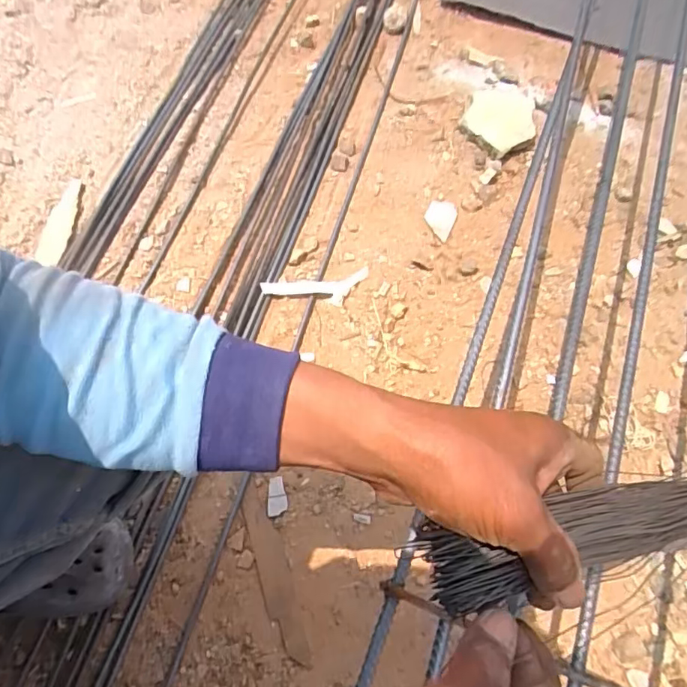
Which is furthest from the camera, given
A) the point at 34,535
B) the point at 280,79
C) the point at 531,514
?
the point at 280,79

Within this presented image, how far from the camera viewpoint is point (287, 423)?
254mm

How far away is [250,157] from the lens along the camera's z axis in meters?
0.807

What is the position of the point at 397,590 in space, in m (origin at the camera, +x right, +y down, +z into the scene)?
(0.040, 0.183, 0.394)

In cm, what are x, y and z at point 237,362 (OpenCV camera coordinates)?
(-5.1, 0.9, 25.5)

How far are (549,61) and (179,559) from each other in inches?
37.39

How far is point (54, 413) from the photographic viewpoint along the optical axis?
26.0 centimetres

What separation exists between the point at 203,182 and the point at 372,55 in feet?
1.219

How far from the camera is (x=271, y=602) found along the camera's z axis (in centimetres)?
56.3

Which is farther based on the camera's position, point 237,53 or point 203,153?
point 237,53

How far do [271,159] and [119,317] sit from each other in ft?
1.993

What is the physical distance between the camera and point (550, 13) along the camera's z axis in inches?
37.71

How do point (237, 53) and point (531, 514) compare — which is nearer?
point (531, 514)

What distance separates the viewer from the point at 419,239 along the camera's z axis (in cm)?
76.6

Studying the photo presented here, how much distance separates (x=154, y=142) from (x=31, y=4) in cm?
33.4

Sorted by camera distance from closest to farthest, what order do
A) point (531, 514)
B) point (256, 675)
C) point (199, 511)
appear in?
point (531, 514)
point (256, 675)
point (199, 511)

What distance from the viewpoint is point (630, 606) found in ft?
1.869

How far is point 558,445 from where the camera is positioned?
259 millimetres

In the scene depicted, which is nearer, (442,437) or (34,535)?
(442,437)

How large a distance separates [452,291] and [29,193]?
1.999 ft

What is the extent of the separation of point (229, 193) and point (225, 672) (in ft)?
1.968

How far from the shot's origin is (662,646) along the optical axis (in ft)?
1.834

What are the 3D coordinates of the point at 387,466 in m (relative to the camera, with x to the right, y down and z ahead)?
(0.020, 0.057, 0.248)
